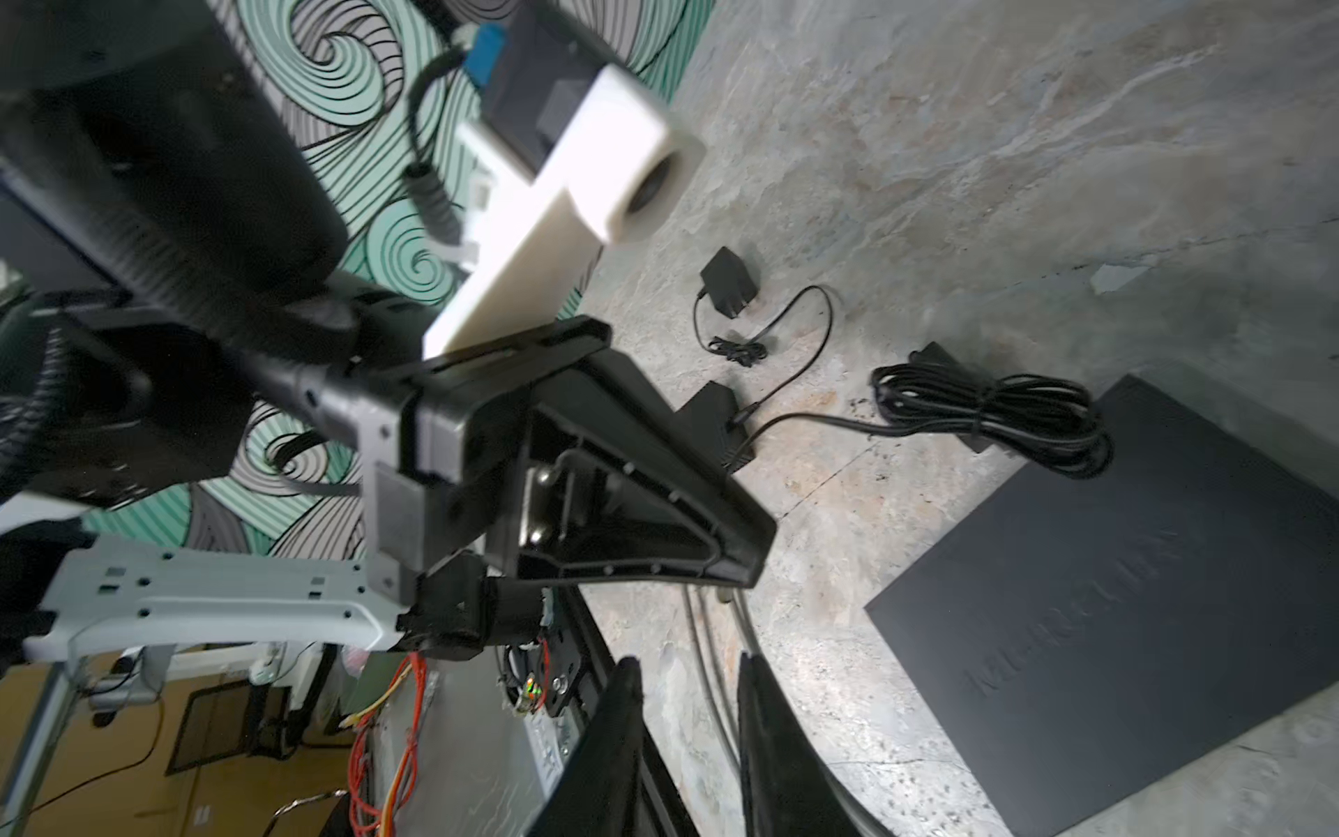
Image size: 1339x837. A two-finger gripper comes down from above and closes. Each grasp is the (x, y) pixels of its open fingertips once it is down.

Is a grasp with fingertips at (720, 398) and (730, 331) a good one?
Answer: No

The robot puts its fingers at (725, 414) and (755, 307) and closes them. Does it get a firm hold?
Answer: No

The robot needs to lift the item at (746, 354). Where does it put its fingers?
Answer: [[734, 378], [749, 335]]

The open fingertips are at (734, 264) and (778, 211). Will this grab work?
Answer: No

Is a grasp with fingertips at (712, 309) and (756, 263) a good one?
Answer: Yes

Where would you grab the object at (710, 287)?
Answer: [[704, 313], [759, 244]]

